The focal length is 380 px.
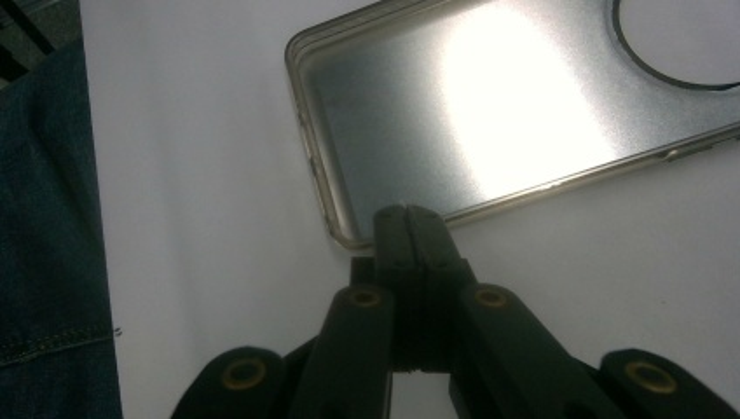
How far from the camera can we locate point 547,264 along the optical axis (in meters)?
0.107

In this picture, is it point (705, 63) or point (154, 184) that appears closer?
point (705, 63)

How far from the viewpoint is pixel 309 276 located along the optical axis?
0.120 m

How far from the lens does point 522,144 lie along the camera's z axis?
0.378 ft

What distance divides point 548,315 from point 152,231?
0.131 meters

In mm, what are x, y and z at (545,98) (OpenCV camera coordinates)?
(55, -35, 117)

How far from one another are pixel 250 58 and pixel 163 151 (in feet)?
0.153

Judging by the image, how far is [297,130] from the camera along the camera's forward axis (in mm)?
130

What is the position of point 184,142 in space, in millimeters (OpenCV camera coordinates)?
(-67, -25, 137)

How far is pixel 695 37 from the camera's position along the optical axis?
0.112 m

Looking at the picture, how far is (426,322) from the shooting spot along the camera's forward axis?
74 millimetres

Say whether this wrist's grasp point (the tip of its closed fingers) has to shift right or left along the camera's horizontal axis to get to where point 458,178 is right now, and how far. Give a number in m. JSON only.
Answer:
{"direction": "right", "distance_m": 0.018}

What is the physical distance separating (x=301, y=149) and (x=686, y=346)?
0.123 metres

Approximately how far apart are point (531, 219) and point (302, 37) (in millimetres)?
98

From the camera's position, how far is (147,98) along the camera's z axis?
5.65 inches

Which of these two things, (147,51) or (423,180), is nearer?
(423,180)

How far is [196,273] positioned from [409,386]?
0.078 m

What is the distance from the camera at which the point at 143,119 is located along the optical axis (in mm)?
142

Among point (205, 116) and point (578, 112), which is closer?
point (578, 112)

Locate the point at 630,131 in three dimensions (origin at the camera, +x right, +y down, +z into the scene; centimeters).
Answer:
(7.7, -2.3, 11.0)

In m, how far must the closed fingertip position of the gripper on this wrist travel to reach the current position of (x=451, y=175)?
0.026

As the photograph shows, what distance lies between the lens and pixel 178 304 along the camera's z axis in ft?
0.413

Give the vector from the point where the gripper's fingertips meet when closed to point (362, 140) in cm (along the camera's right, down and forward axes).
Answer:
(-1.1, -3.1, 1.2)

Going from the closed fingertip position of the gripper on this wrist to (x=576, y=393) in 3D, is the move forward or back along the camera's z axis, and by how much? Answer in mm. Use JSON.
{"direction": "back", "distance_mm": 66}
